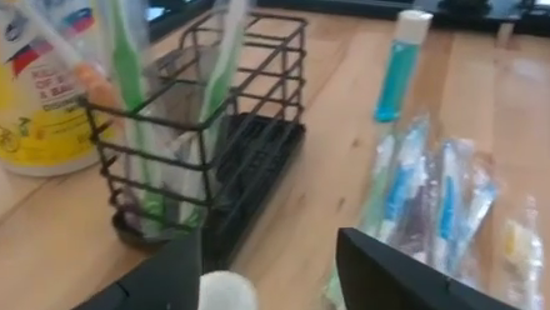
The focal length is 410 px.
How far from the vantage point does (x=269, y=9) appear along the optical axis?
2.111ft

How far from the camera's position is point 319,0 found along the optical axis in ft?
2.037

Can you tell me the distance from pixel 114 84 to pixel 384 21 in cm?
49.7

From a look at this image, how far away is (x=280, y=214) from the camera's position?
27.4cm

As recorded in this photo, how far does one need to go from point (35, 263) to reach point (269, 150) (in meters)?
0.172

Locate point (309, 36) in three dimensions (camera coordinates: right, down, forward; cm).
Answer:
(4.4, -15.6, 54.5)

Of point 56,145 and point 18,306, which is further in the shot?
point 56,145

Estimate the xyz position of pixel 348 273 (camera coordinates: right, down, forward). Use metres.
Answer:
(0.017, 0.028, 0.099)

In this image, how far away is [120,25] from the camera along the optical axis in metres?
0.160

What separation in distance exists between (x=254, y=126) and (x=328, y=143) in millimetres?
63

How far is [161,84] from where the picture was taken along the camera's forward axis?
201 millimetres

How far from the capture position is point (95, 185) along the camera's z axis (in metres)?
0.292

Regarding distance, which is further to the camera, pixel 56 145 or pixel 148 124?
pixel 56 145

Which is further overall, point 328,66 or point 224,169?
point 328,66

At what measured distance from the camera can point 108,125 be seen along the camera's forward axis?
0.681ft

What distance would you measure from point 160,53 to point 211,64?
361mm

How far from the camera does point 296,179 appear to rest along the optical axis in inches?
11.97

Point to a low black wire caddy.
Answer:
(208, 151)
